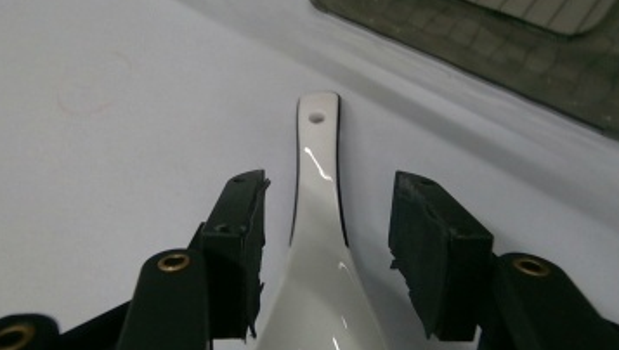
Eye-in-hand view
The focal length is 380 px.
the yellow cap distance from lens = not found
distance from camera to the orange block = not found
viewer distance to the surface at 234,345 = 0.099 meters
